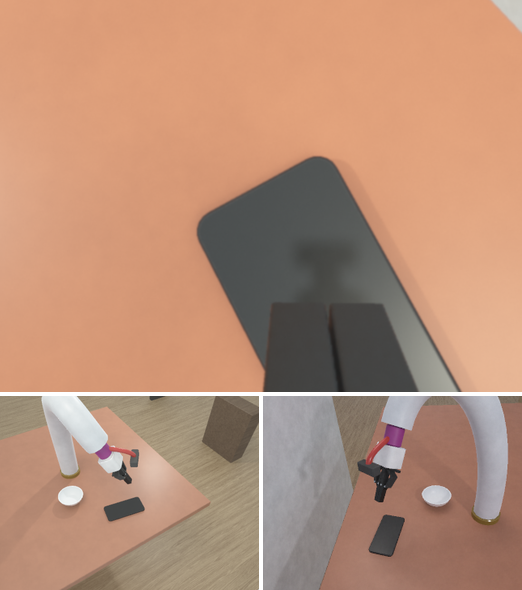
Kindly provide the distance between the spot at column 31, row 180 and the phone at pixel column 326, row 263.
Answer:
158 mm
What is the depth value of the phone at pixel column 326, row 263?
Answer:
250 mm
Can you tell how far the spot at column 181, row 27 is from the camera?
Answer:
280 mm
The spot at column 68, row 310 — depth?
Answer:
271 mm
